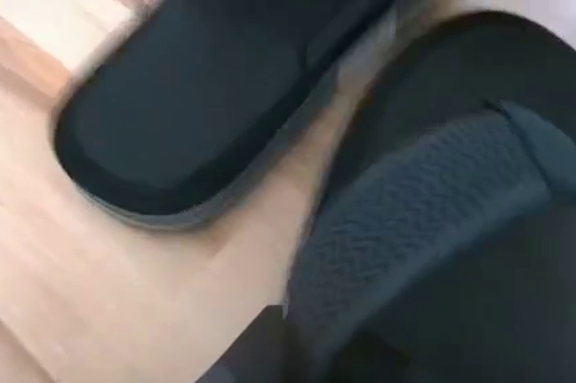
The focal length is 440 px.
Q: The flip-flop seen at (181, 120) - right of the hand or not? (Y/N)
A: N
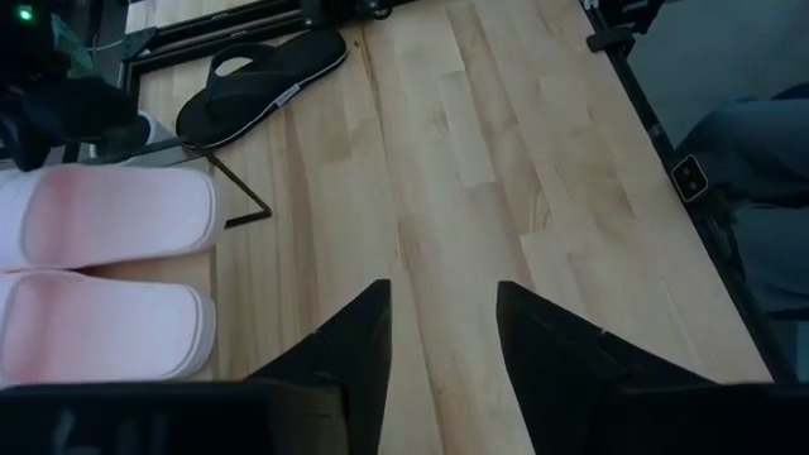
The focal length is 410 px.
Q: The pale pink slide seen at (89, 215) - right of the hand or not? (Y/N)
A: N
